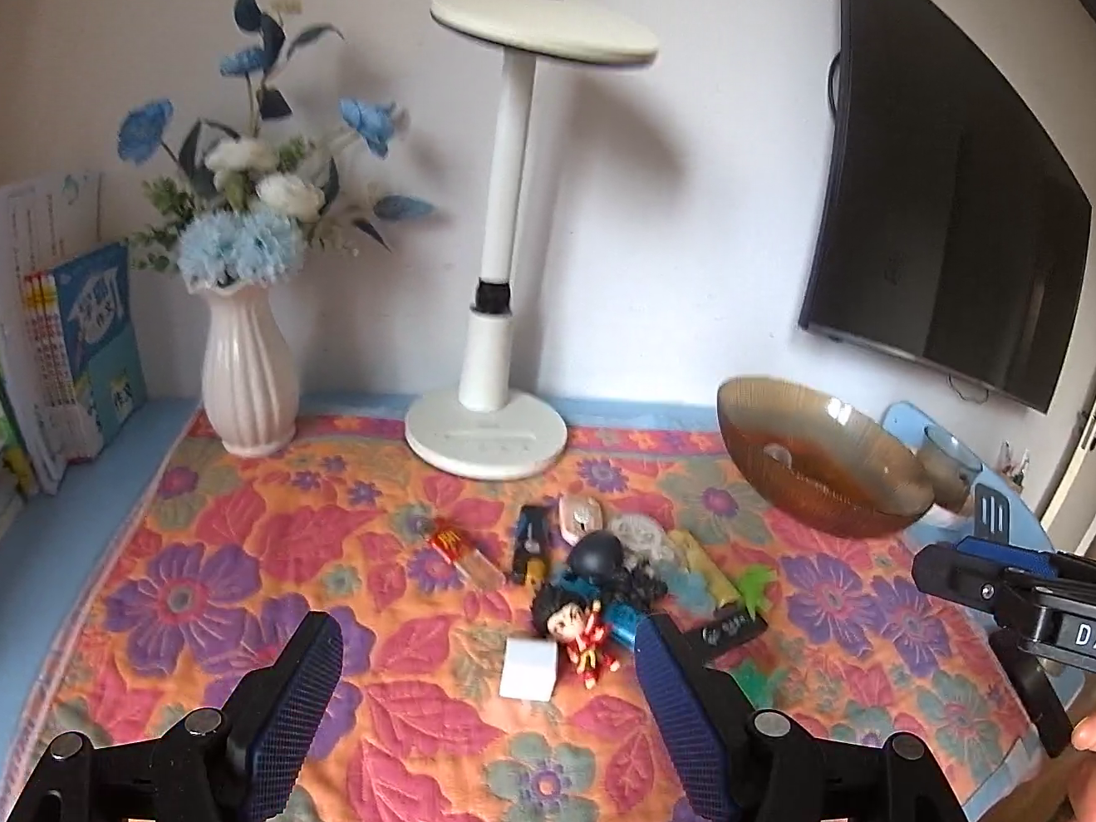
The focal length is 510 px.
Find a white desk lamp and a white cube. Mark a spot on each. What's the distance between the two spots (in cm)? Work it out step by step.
White desk lamp: at (489, 438), depth ≈ 47.1 cm
White cube: at (531, 666), depth ≈ 26.2 cm
Gap across the image ≈ 14.2 cm
Depth gap = 47.1 - 26.2 = 20.9 cm
Total distance = sqrt(gap across the image^2 + depth gap^2) = sqrt(14.2^2 + 20.9^2) = 25.3 cm
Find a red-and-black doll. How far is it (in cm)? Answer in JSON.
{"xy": [577, 628], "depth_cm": 29.0}
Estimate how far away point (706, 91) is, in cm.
40.2
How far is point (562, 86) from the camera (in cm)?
40.2
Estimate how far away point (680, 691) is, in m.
0.09
